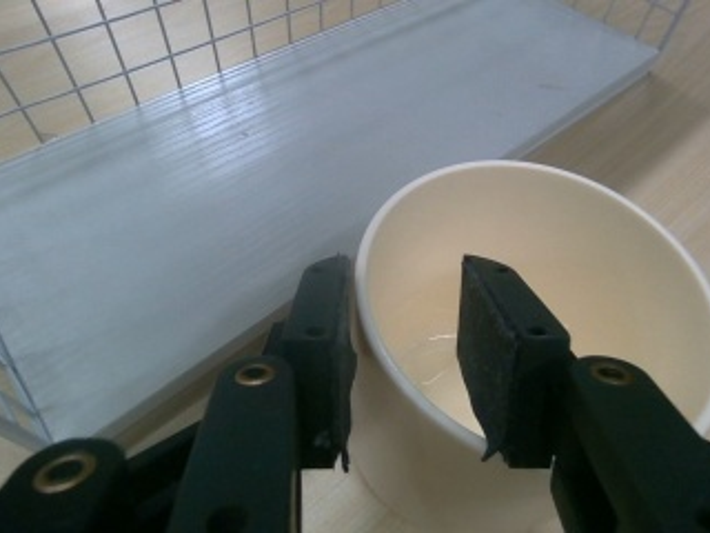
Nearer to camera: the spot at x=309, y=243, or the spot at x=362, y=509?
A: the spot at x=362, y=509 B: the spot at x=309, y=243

A

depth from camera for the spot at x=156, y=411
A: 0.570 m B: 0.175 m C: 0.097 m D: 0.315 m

B

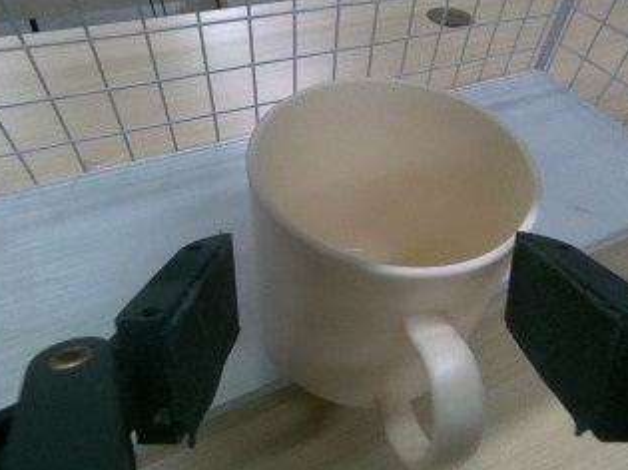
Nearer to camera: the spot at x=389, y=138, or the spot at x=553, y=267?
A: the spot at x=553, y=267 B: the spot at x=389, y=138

A

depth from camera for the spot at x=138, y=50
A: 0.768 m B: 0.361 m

B

